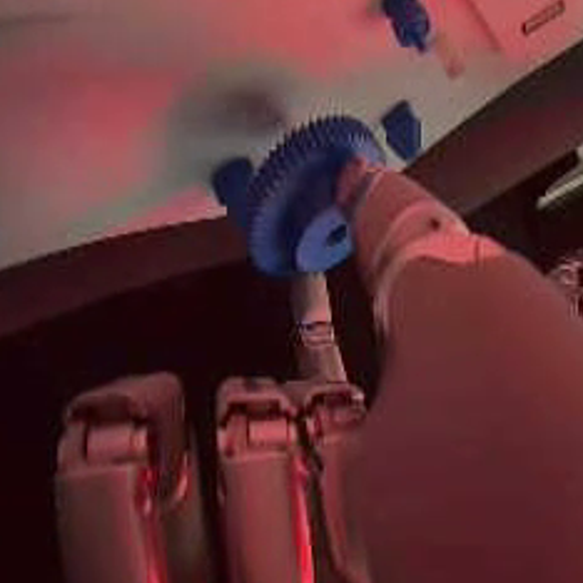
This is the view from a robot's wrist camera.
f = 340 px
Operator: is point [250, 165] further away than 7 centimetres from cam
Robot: Yes
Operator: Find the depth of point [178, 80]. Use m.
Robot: ~0.110 metres
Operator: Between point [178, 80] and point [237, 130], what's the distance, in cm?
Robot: ~4.3 centimetres
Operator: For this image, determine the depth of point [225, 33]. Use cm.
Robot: ~10.1 centimetres
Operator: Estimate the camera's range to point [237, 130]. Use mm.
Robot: ~149 millimetres
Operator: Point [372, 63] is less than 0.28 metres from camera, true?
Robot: Yes
